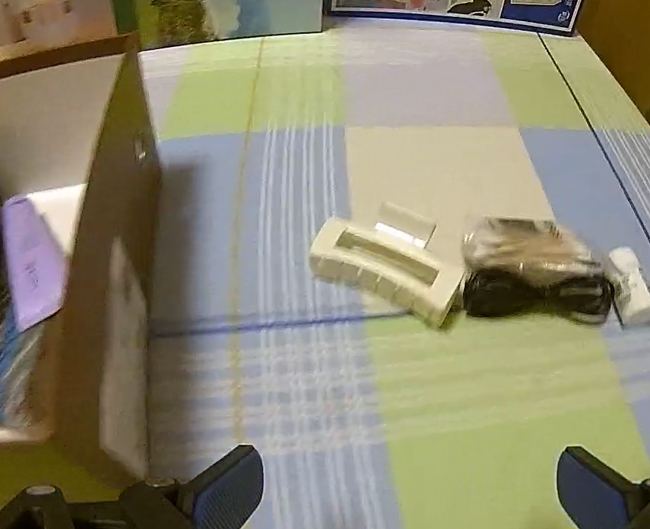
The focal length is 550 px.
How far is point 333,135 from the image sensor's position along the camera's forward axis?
422 millimetres

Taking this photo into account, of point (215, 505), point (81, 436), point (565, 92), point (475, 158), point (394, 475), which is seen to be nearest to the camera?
point (215, 505)

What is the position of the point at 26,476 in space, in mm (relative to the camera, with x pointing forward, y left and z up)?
(172, 115, -74)

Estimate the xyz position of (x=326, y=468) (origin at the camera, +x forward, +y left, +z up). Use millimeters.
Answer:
(263, 1, -102)

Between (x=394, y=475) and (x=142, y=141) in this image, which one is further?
(x=142, y=141)

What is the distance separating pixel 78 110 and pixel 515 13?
0.46 meters

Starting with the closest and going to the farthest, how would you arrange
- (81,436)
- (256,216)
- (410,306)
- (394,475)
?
(81,436), (394,475), (410,306), (256,216)

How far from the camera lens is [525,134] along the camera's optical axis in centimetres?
43.3

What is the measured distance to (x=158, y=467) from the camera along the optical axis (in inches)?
10.31

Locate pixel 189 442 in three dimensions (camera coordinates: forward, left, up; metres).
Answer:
(0.271, 0.074, -0.091)

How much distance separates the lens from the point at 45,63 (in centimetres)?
29.9

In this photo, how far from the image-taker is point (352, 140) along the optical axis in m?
0.42

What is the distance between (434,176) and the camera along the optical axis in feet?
1.30

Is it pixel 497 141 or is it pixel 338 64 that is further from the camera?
pixel 338 64

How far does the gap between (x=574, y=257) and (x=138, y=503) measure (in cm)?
29.0

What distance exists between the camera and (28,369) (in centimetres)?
26.4

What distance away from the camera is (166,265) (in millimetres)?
343

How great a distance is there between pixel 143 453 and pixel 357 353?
130mm

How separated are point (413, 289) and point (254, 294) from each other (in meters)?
0.10

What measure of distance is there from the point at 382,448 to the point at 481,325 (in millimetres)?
100

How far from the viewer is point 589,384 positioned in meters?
0.29

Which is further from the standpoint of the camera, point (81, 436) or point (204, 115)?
point (204, 115)

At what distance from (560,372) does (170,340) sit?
0.23 metres
